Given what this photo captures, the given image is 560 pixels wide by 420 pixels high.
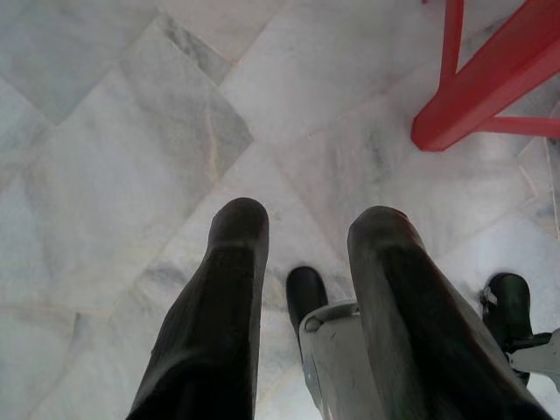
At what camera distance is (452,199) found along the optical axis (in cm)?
64.1

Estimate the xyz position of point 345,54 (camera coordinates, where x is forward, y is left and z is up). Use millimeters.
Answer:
(680, -121, 297)

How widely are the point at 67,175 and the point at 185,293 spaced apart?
757 millimetres

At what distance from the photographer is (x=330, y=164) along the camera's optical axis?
66.2 cm

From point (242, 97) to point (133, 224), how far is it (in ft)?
1.055

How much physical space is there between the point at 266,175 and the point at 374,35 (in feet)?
1.118

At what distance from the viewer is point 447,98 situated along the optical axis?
53.1 centimetres

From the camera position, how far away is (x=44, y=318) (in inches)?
26.74

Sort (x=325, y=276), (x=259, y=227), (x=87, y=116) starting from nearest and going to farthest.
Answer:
1. (x=259, y=227)
2. (x=325, y=276)
3. (x=87, y=116)

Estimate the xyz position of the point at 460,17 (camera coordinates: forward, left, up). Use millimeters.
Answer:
(543, -275, 296)

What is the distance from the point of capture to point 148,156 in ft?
2.265

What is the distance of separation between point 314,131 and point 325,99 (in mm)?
66

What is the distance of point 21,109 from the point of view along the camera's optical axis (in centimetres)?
72.3

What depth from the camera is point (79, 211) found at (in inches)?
27.24

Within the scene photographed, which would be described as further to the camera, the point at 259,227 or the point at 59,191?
the point at 59,191

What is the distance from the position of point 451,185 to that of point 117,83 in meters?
0.674

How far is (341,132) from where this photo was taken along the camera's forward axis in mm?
666

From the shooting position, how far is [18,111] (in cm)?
72.3

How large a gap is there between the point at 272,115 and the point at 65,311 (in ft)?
1.783

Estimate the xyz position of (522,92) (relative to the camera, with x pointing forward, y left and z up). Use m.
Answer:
(0.426, -0.290, 0.141)

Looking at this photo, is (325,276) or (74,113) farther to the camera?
(74,113)

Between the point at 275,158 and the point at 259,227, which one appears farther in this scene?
the point at 275,158

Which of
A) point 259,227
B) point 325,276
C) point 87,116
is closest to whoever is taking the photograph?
point 259,227
